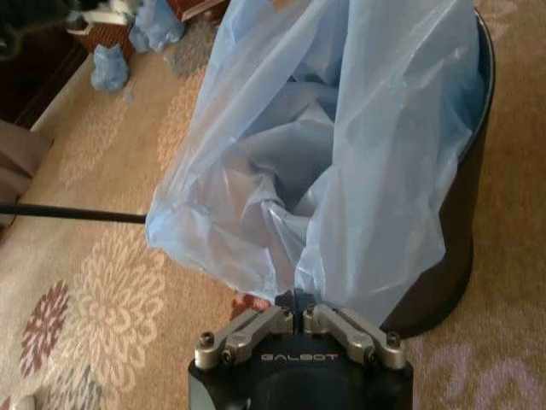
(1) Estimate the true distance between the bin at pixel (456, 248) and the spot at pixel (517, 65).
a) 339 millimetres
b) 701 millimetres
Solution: a
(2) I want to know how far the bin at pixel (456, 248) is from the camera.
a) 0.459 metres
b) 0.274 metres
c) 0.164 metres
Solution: b
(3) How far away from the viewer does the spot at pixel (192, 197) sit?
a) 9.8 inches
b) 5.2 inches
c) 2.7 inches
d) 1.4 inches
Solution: a
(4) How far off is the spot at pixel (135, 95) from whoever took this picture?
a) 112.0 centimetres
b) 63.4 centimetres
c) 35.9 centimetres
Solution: a
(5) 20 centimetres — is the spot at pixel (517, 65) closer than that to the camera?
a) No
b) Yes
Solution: a
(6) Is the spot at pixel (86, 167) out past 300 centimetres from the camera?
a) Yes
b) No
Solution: b
